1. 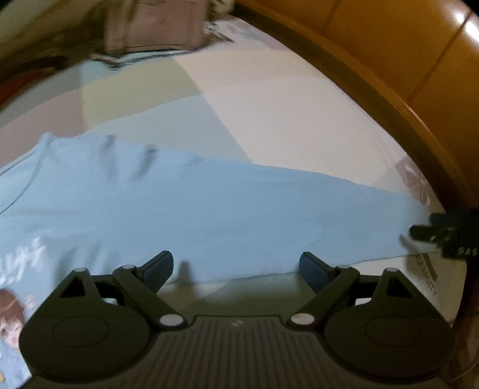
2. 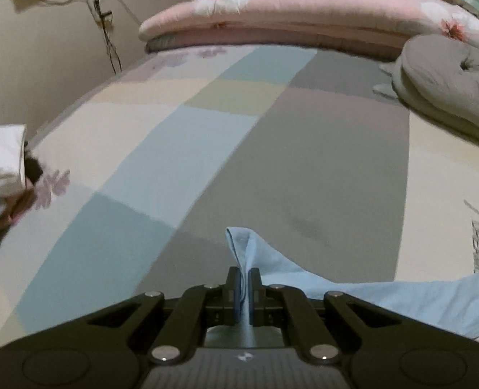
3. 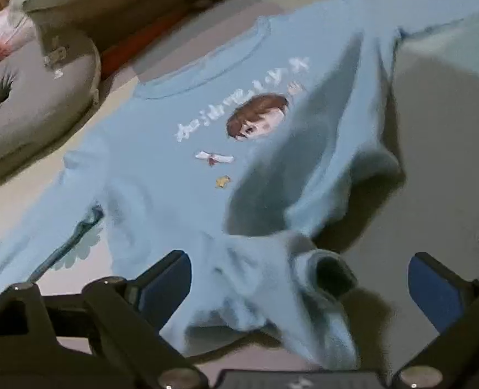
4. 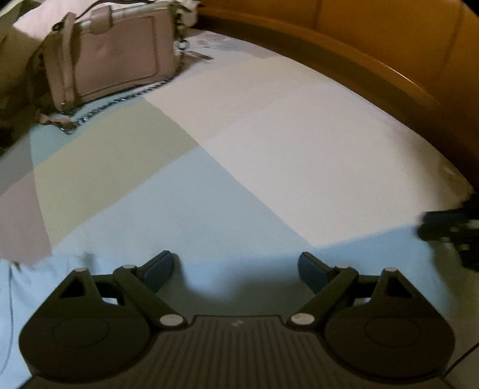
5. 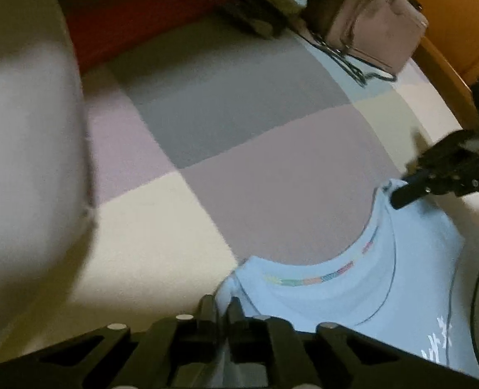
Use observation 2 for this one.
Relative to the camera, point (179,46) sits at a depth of 864 mm.
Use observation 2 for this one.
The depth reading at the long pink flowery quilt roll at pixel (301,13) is 586 mm.
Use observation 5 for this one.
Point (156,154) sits 188 mm from the camera.
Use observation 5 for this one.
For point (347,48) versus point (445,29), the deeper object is point (445,29).
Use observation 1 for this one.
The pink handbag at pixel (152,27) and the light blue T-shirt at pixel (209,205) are 377 mm apart.
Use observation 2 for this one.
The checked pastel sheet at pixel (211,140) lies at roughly 407 mm from the camera.
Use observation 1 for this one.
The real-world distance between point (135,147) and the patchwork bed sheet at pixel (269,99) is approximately 215 mm.
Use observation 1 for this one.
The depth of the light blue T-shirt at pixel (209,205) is 220 mm.
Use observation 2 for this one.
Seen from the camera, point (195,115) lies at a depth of 470 mm.
